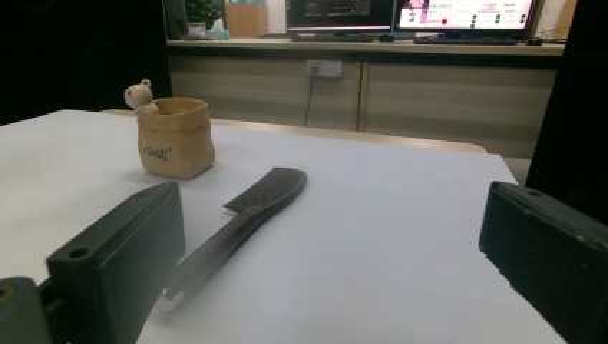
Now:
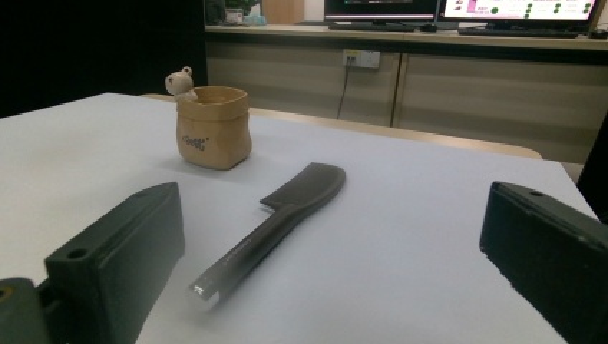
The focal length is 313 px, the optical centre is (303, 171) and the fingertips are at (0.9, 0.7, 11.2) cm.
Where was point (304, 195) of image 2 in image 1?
[267, 198]
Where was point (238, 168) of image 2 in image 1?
[203, 176]
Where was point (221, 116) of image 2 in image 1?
[182, 126]
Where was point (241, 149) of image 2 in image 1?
[205, 158]
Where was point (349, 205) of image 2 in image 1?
[310, 205]
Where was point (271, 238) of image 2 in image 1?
[235, 239]
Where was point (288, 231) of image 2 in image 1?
[251, 232]
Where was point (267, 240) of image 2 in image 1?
[231, 240]
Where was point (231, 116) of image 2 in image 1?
[192, 126]
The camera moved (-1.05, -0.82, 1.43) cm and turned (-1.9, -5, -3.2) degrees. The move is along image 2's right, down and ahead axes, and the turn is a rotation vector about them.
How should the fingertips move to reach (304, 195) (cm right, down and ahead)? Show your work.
Same point in image 1: (267, 198)
Lens distortion: small
Corrected for the turn = (267, 198) rotated by (1.9, 5, 3.2) degrees = (293, 186)
Disparity in x = 293 − 304 = -11 px
Pixels from centre = 293 − 303 = -10 px
Depth = (focal length × move right − pixels from centre × move ahead) / disparity = (313 × (-1.05) − (-10) × 1.43) / (-11) = (-328.65 − (-14.3)) / (-11) = -314.35 / (-11) = 28.6 cm
Right of the camera = (x − centre x) × depth / focal length = (304 − 303) × 28.6 / 313 = 0.1 cm
Down from the camera = (y − centre y) × depth / focal length = (195 − 171) × 28.6 / 313 = 2.2 cm
From the fingertips = (right, down, depth) − fingertips = (0.1, 2.2, 28.6) − (0.9, 0.7, 11.2) = (-0.8, 1.5, 17.4) cm
Would the fingertips close on that exact spot? no
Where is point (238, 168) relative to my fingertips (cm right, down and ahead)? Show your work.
Same point in image 1: (203, 176)
Lens distortion: small
Corrected for the turn = (203, 176) rotated by (1.9, 5, 3.2) degrees = (232, 161)
Disparity in y = 161 − 168 = -7 px, too small to triangulate
Depth ≈ 35.2 cm
Right of the camera = (x − centre x) × depth / focal length = (238 − 303) × 35.2 / 313 = -7.3 cm
Down from the camera = (y − centre y) × depth / focal length = (168 − 171) × 35.2 / 313 = -0.3 cm
From the fingertips = (right, down, depth) − fingertips = (-7.3, -0.3, 35.2) − (0.9, 0.7, 11.2) = (-8.2, -1.0, 24.0) cm
Would the fingertips close on that exact spot? no
